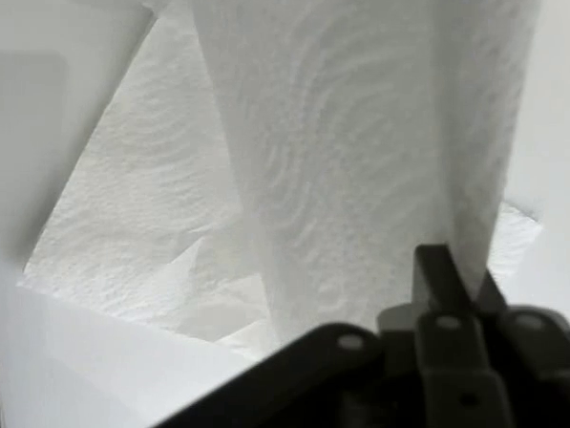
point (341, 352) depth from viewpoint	11.6 cm
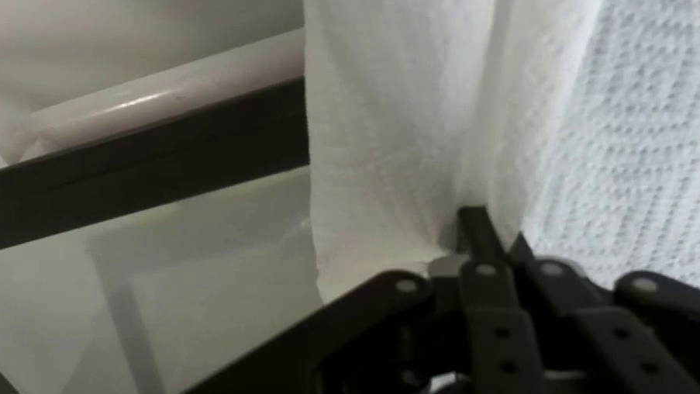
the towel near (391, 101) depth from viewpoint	15.6 cm
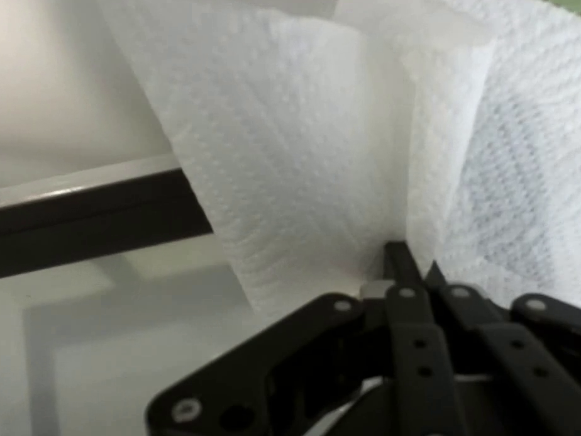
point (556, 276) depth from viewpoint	16.8 cm
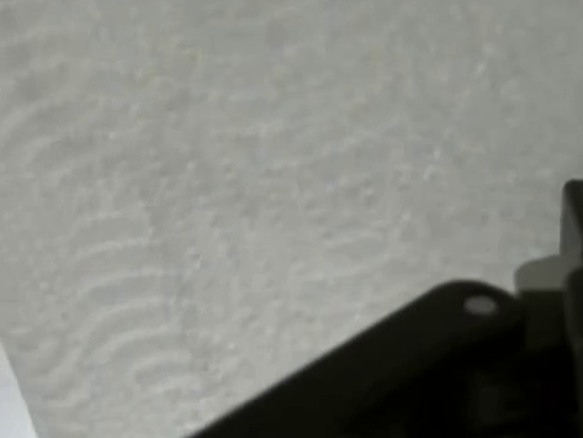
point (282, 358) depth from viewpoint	25.4 cm
